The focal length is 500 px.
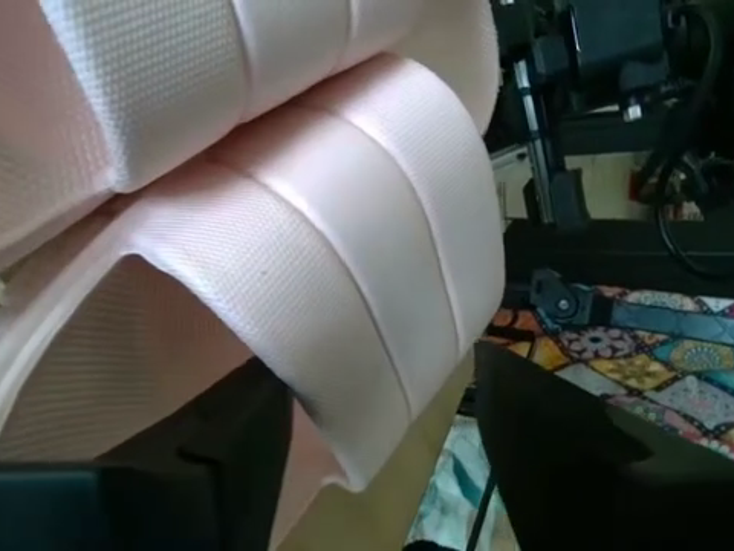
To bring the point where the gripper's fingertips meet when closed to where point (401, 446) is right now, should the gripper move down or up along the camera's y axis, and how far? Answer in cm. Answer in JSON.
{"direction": "down", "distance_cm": 6.7}

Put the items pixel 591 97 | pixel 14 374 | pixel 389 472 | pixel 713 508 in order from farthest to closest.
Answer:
1. pixel 591 97
2. pixel 389 472
3. pixel 14 374
4. pixel 713 508

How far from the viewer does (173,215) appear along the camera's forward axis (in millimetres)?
91

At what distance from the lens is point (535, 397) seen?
80mm

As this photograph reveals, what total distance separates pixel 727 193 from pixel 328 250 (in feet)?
0.918

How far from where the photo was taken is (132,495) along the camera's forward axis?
37 millimetres

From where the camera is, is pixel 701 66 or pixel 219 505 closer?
pixel 219 505

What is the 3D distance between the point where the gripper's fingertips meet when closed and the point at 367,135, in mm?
51

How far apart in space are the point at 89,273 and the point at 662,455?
0.092 meters

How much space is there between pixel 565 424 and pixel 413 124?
7.4 cm

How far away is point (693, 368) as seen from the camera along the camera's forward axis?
2.281 meters

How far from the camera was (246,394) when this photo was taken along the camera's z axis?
7.6 cm

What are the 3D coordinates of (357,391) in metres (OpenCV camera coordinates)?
(-0.002, 0.025, 0.106)

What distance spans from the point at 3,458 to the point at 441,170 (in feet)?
0.340

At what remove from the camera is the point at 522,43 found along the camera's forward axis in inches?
11.00

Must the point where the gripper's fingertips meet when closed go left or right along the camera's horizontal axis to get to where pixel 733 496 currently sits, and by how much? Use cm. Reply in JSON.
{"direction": "right", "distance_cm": 2.8}

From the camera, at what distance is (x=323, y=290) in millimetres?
96

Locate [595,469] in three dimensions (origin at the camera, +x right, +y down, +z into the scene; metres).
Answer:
(0.029, 0.025, 0.065)

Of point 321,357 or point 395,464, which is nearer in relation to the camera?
point 321,357

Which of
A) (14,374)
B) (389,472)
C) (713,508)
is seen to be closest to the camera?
(713,508)

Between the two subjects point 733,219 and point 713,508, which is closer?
point 713,508

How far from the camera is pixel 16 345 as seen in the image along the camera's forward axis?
0.080 meters

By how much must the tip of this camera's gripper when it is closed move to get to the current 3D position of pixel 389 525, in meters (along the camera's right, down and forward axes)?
(0.005, 0.103, 0.132)

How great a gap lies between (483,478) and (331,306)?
2203 mm

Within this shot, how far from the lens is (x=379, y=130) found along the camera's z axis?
11.2cm

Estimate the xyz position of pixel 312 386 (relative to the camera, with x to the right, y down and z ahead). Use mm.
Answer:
(-11, 22, 96)

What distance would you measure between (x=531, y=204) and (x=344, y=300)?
0.238 meters
